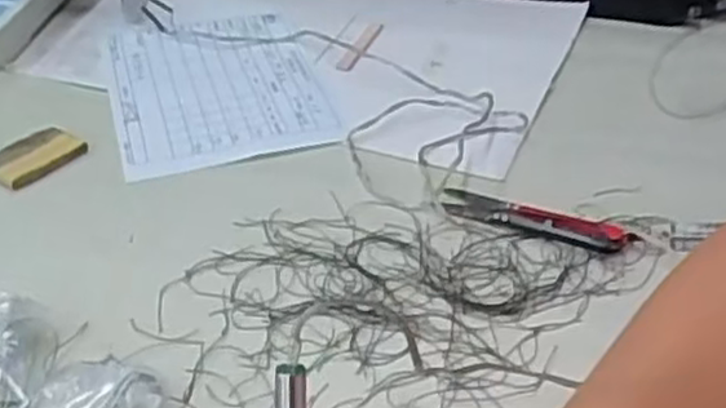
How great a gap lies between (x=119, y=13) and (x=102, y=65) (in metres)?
0.072

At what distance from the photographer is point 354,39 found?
0.658 metres

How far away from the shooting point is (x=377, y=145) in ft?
1.827

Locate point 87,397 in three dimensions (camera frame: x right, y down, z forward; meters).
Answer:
(-0.114, 0.080, 0.380)

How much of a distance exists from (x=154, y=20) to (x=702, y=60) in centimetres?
39.9

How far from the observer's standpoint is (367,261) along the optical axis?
18.49 inches

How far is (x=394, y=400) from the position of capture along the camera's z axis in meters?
0.397

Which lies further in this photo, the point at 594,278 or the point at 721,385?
the point at 594,278

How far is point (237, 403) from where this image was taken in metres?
0.400

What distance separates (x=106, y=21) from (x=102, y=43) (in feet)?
0.105

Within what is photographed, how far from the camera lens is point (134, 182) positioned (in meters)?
0.542

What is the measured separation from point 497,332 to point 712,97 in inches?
10.48

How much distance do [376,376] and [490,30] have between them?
14.19 inches

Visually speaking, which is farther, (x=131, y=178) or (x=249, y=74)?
(x=249, y=74)

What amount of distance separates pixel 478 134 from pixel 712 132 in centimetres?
14.5

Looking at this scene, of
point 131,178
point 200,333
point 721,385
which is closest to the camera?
point 721,385

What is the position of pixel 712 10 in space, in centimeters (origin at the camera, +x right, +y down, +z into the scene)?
(26.1, -14.4, 68.3)

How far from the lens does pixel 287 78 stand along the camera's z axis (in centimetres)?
62.4

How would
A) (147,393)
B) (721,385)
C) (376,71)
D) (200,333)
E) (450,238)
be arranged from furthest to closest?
1. (376,71)
2. (450,238)
3. (200,333)
4. (147,393)
5. (721,385)

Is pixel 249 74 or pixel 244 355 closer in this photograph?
pixel 244 355

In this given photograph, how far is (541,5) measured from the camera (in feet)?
2.322

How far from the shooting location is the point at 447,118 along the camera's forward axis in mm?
572

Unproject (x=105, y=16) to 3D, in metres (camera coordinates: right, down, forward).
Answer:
(-0.200, -0.146, 0.711)
